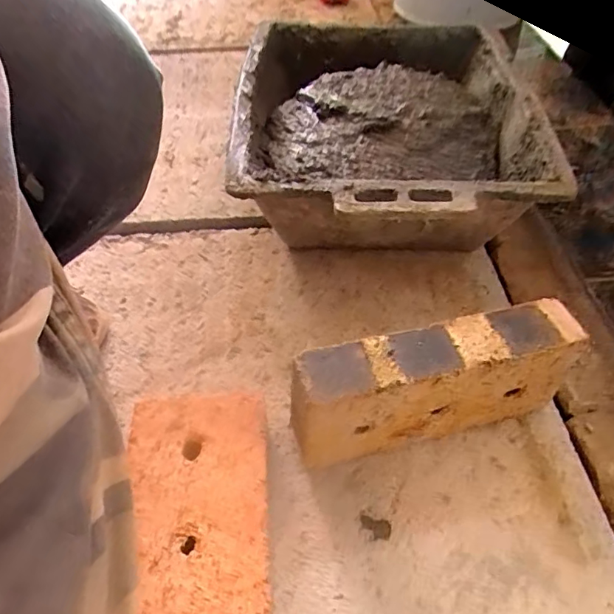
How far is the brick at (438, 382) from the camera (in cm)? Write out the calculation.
Edge pixels: (290, 416), (588, 337)
True size ≈ 26.5 cm
Size in the image = sqrt((588 - 290)^2 + (416 - 337)^2) = 308 px
Focal length ≈ 520 px
Distance from the camera = focal length * true size / size in the image = 520 * 26.5 / 308 = 44.7 cm
